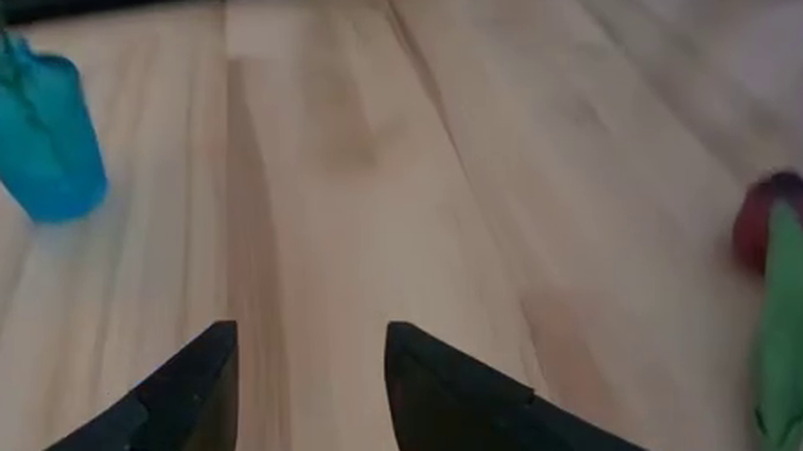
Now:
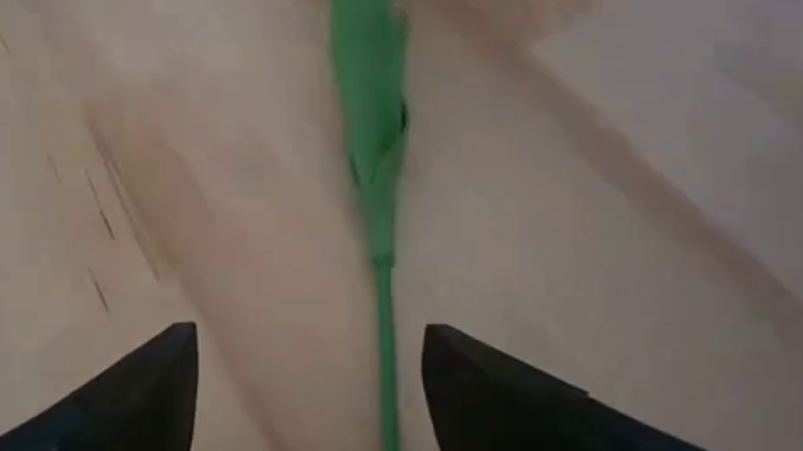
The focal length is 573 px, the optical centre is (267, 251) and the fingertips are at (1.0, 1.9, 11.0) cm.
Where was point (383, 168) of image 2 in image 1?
[794, 432]
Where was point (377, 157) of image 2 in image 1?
[790, 423]
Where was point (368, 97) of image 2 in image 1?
[787, 375]
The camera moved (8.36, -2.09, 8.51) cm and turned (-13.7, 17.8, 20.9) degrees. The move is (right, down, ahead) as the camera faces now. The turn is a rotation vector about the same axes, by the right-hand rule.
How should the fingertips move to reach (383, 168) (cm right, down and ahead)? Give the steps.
In image 1: (794, 432)
Lens distortion: small
Corrected for the turn = (794, 432) rotated by (13.7, -17.8, -20.9) degrees = (532, 141)
Shift in x = 532 - 383 = 149 px
Pixels from centre = 532 - 267 = 265 px
Depth = (focal length × move right - pixels from centre × move ahead) / shift = (573 × 8.36 - 265 × 8.51) / 149 = (4790.28 - 2255.15) / 149 = 2535.13 / 149 = 17.0 cm
Right of the camera = (x - centre x) × depth / focal length = (383 - 267) × 17.0 / 573 = 3.4 cm
Down from the camera = (y - centre y) × depth / focal length = (168 - 251) × 17.0 / 573 = -2.5 cm
From the fingertips = (right, down, depth) - fingertips = (3.4, -2.5, 17.0) - (1.0, 1.9, 11.0) = (2.4, -4.4, 6.0) cm
Between the fingers? no
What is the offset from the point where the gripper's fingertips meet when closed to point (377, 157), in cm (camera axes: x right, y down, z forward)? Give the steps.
In image 1: (790, 423)
Lens distortion: small
Corrected for the turn = (790, 423) rotated by (13.7, -17.8, -20.9) degrees = (528, 135)
Shift in x = 528 - 377 = 151 px
Pixels from centre = 528 - 267 = 261 px
Depth = (focal length × move right - pixels from centre × move ahead) / shift = (573 × 8.36 - 261 × 8.51) / 151 = (4790.28 - 2221.11) / 151 = 2569.17 / 151 = 17.0 cm
Right of the camera = (x - centre x) × depth / focal length = (377 - 267) × 17.0 / 573 = 3.3 cm
Down from the camera = (y - centre y) × depth / focal length = (157 - 251) × 17.0 / 573 = -2.8 cm
From the fingertips = (right, down, depth) - fingertips = (3.3, -2.8, 17.0) - (1.0, 1.9, 11.0) = (2.3, -4.7, 6.0) cm
Between the fingers? no
